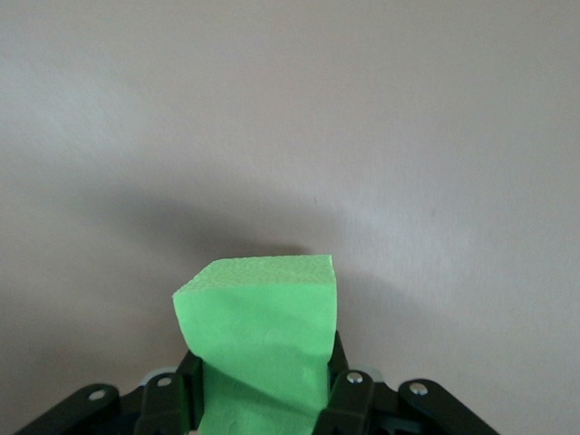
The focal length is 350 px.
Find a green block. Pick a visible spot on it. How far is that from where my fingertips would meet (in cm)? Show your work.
Where the fingertips would meet: pixel (269, 346), depth ≈ 16.4 cm
Green block: pixel (256, 316), depth ≈ 12.3 cm
Forward = object depth − fingertip depth = 12.3 − 16.4 = -4.1 cm
Right of the fingertips ≈ -0.2 cm
Down from the fingertips ≈ -2.5 cm
Distance = √(forward² + right² + down²) = √((-4.1)² + (-0.2)² + (-2.5)²) = 4.8 cm
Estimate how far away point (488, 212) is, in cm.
21.5
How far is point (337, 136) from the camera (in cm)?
22.2
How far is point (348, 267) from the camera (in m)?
0.22
